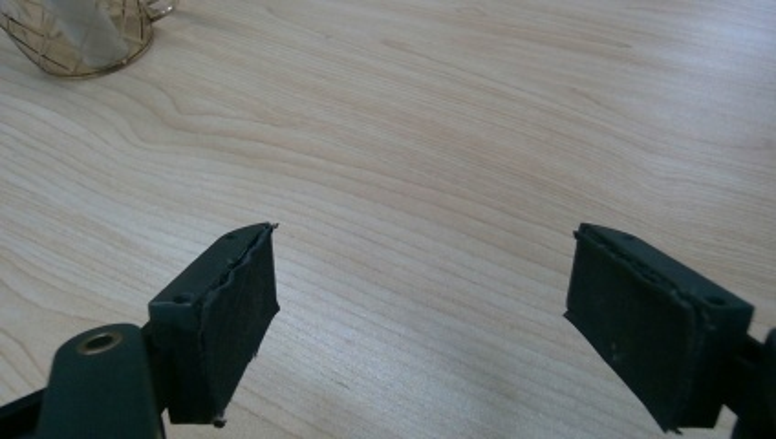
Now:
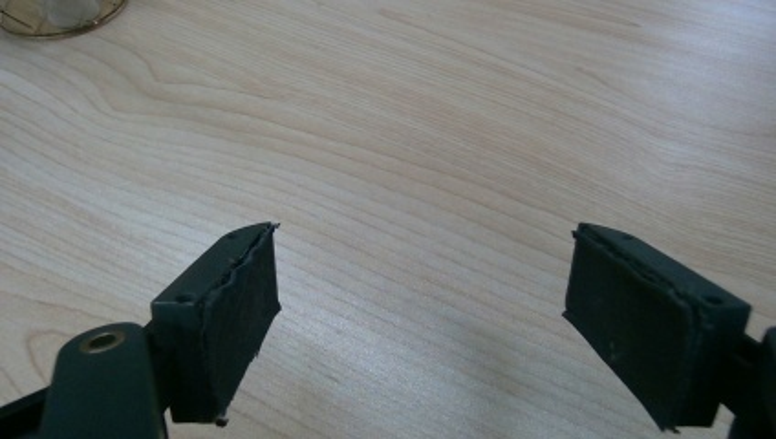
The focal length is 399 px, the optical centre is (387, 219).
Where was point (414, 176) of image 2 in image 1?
[417, 195]
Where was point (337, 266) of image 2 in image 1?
[346, 280]
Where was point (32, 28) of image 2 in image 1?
[68, 69]
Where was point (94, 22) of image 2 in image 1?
[123, 62]
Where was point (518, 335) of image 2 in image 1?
[516, 343]
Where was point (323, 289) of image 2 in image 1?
[333, 303]
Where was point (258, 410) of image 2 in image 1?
[276, 414]
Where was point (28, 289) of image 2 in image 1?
[68, 306]
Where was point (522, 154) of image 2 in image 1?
[519, 172]
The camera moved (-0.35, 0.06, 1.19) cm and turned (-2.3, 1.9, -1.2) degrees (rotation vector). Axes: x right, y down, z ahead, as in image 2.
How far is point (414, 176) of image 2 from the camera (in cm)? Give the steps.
Match in image 1: (417, 195)
Lens distortion: small
With the camera's turn undone = (417, 195) rotated by (2.3, -1.9, 1.2) degrees = (404, 179)
Disparity in x = 404 - 414 = -10 px
Pixels from centre = 404 - 387 = 17 px
Depth = (focal length · move right - pixels from centre · move ahead) / disparity = (399 · (-0.35) - 17 · 1.19) / (-10) = (-139.65 - 20.23) / (-10) = -159.88 / (-10) = 16.0 cm
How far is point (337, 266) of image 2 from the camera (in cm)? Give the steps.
Match in image 1: (346, 280)
Lens distortion: small
With the camera's turn undone = (346, 280) rotated by (2.3, -1.9, 1.2) degrees = (332, 263)
Disparity in x = 332 - 337 = -5 px, too small to triangulate
Estimated depth ≈ 14.6 cm
